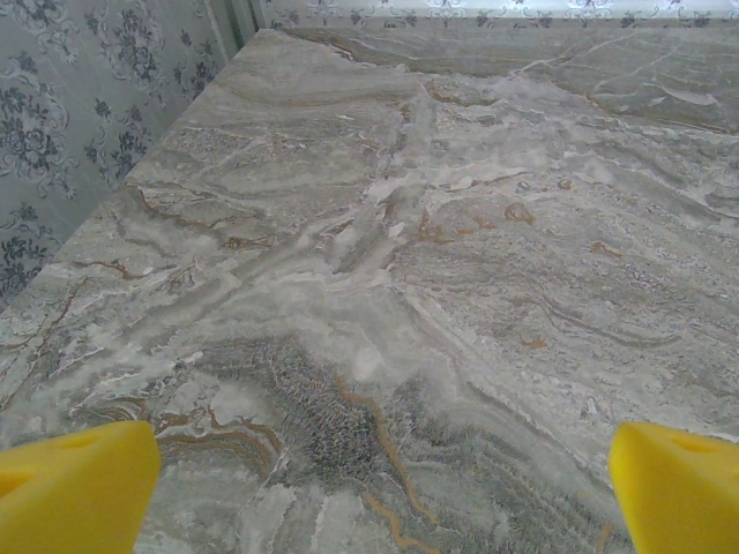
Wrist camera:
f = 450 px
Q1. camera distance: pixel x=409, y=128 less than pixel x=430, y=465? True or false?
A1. False

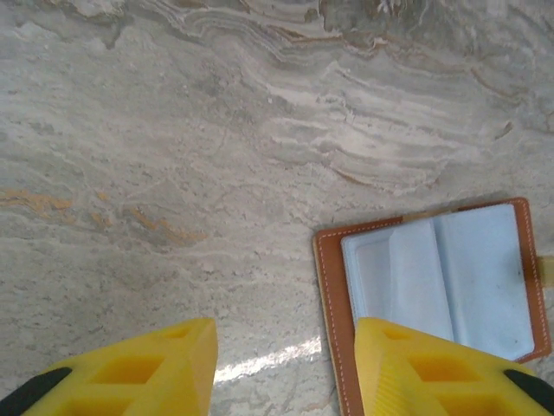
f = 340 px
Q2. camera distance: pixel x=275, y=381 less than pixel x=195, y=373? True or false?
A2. False

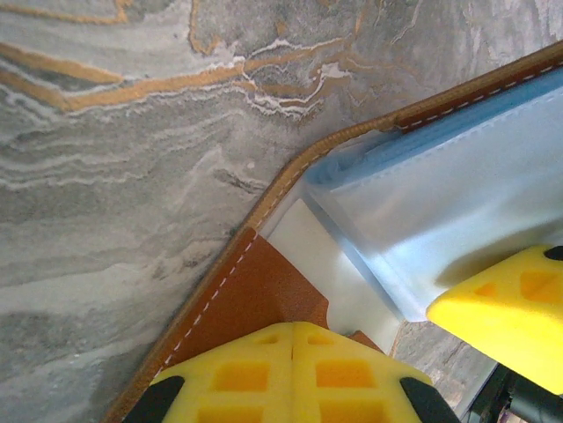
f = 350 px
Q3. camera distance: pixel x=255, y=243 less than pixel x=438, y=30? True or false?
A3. True

